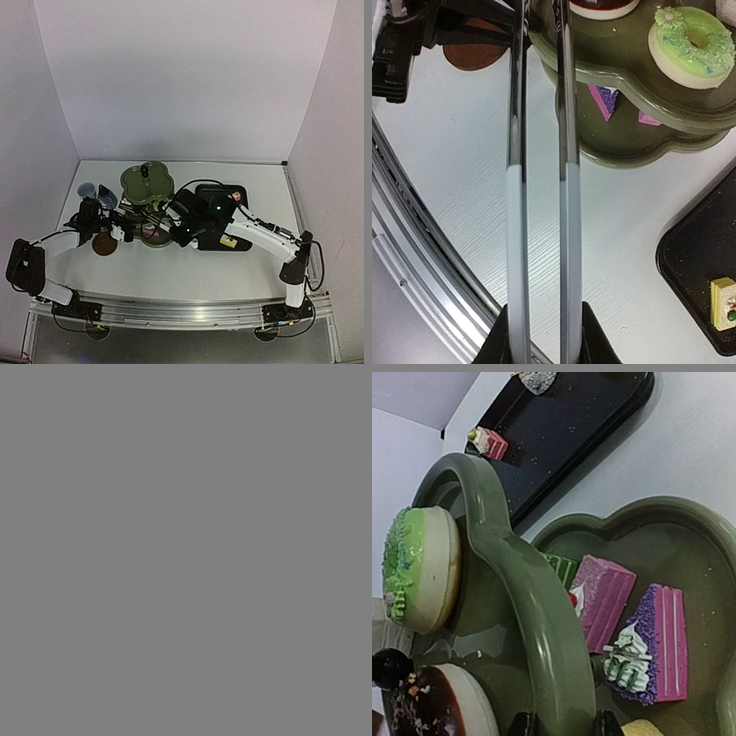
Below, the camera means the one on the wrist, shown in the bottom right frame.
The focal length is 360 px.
* **nearer jaws the bottom tier at [733, 612] vs the chocolate-topped cake at [440, 733]:** the chocolate-topped cake
